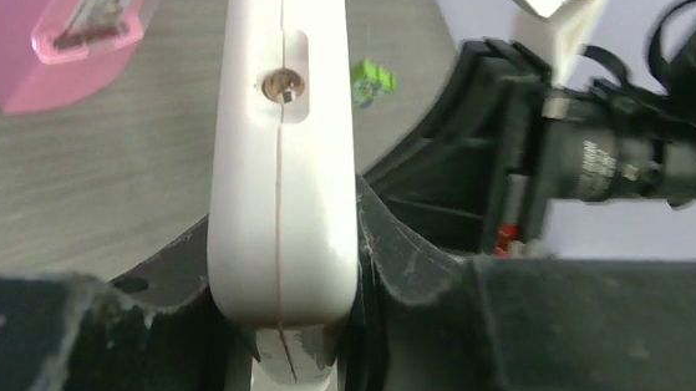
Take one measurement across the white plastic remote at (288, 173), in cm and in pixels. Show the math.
True size: about 1.6 cm
Edges: (213, 173), (354, 173)
Apparent size = 354 - 213 = 141 px
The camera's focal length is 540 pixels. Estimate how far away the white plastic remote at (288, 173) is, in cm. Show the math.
Distance from the camera = focal length * true size / apparent size = 540 * 1.6 / 141 = 6.1 cm
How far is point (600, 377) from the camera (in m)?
0.030
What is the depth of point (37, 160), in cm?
35.6
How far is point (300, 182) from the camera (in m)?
0.060
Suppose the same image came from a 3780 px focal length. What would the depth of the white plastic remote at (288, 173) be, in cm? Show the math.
Distance from the camera = focal length * true size / apparent size = 3780 * 1.6 / 141 = 42.9 cm
